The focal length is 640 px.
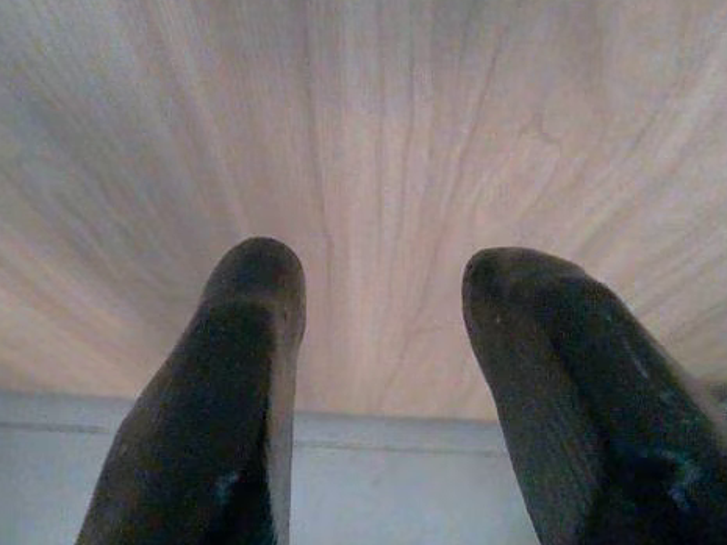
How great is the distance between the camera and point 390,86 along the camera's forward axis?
0.153 metres

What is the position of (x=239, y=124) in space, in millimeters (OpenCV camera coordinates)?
(-34, -40, 170)

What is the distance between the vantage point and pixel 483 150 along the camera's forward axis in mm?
175

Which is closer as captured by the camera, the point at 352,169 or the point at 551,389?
the point at 551,389

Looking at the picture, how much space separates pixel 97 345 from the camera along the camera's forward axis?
393 millimetres

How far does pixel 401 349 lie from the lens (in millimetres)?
355

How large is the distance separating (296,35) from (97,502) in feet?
0.363

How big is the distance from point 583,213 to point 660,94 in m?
0.057

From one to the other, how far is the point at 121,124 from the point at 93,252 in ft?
0.328

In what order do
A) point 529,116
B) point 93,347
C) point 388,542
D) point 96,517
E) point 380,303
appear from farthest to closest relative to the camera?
1. point 388,542
2. point 93,347
3. point 380,303
4. point 529,116
5. point 96,517

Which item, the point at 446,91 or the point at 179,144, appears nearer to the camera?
the point at 446,91

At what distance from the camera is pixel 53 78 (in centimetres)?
15.6

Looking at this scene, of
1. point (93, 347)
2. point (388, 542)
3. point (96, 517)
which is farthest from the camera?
point (388, 542)

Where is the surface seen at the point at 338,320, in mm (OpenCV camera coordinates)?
(-13, 24, 317)

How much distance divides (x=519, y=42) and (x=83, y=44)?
10.0cm

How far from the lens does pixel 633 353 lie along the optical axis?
6.5 centimetres

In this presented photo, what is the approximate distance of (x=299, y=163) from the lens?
18.6 cm

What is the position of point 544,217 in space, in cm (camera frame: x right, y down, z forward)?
(5.9, -1.8, 20.8)

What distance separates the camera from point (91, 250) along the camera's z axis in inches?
10.00

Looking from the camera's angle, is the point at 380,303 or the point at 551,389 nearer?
the point at 551,389

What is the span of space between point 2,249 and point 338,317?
0.500ft

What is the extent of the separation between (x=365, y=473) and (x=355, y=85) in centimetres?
55.7

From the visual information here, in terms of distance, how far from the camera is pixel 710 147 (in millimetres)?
169
